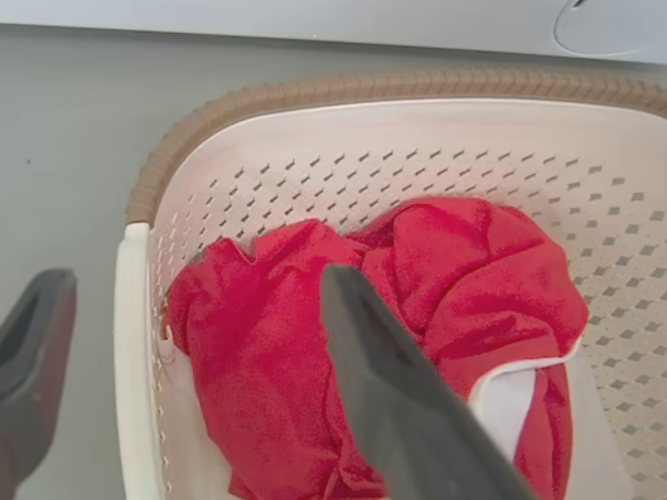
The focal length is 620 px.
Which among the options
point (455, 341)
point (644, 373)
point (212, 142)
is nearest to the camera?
point (212, 142)

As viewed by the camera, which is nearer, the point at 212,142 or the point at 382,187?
the point at 212,142

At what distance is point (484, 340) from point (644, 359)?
0.111m

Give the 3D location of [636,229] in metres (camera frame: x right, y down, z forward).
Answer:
(0.151, -0.012, 0.345)

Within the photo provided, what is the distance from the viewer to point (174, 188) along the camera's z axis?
0.803 ft

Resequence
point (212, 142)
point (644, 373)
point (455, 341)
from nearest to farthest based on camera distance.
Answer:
point (212, 142) → point (455, 341) → point (644, 373)

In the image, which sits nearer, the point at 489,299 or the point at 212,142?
the point at 212,142

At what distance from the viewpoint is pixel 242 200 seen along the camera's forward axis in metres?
0.301

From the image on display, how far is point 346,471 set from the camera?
302 mm

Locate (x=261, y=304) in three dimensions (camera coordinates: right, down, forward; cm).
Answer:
(-3.9, 2.8, 33.1)

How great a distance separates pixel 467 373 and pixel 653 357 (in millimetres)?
126

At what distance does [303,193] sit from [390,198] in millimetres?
52

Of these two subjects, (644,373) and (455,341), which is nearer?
(455,341)

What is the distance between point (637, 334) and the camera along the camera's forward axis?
366 mm

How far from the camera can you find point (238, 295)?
0.330 meters

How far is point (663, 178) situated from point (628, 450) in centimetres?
15.3

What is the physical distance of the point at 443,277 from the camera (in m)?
0.321

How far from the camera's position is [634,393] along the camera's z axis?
37.2 cm

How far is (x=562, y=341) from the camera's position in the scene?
316 mm

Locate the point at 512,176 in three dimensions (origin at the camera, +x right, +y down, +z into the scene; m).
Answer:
(0.091, -0.039, 0.342)

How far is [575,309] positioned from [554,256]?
2.7 cm

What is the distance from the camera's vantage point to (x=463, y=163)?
322 mm

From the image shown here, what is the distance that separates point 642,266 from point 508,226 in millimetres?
76
